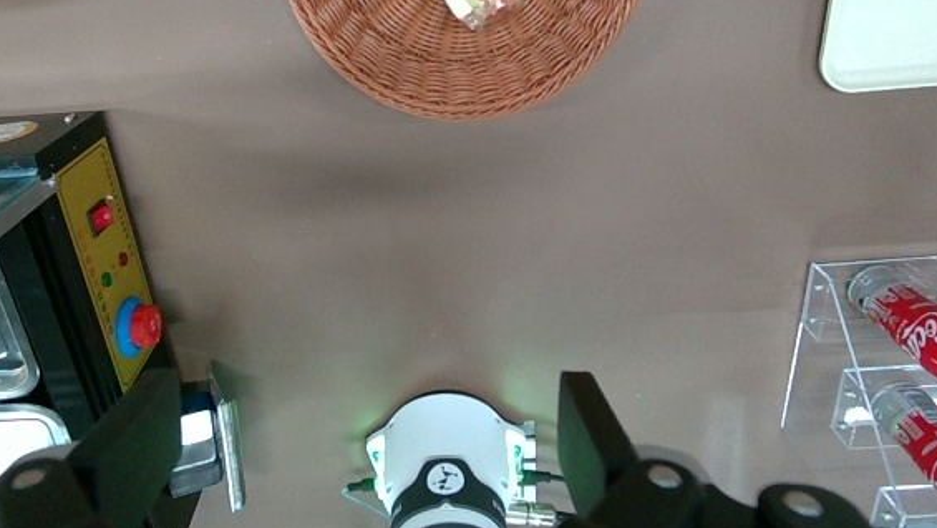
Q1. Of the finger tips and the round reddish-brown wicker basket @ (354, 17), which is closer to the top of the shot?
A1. the round reddish-brown wicker basket @ (354, 17)

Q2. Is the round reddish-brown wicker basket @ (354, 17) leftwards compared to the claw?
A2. yes

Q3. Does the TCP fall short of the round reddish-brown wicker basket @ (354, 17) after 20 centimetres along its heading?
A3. yes

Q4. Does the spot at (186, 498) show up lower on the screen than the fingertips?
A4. yes

